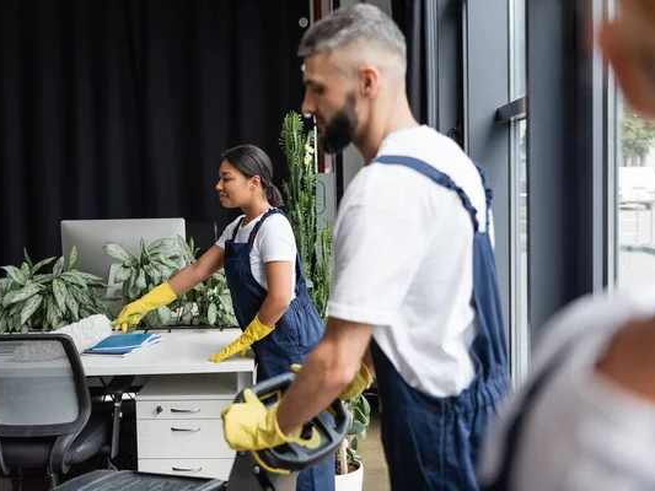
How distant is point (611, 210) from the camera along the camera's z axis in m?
1.66

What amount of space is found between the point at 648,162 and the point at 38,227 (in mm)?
5467

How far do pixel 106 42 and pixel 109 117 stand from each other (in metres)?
0.59

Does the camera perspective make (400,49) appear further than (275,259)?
No

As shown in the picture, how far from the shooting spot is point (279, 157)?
610cm

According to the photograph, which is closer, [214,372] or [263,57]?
[214,372]

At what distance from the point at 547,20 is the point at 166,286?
79.2 inches

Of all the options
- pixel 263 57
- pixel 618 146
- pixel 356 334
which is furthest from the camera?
pixel 263 57

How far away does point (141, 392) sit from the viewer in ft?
9.78

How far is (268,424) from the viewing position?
4.80ft

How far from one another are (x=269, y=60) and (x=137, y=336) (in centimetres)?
338

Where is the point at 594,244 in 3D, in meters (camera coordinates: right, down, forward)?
(0.58, 0.00, 1.68)

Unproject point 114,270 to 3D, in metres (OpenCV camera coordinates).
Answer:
(-1.02, 0.12, 3.65)

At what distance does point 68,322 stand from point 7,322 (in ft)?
0.83

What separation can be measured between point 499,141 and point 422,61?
0.94 meters

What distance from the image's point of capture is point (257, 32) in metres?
5.99

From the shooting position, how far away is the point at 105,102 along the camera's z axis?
605cm

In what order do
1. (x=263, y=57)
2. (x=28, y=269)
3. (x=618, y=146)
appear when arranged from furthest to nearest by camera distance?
(x=263, y=57) → (x=28, y=269) → (x=618, y=146)

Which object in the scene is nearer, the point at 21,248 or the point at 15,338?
the point at 15,338

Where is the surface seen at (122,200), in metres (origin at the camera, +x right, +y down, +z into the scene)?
(-1.65, -0.36, 6.12)

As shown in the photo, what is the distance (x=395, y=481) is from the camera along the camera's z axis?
1469 millimetres

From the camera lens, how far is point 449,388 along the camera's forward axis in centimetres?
141

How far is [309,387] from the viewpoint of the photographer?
136 centimetres
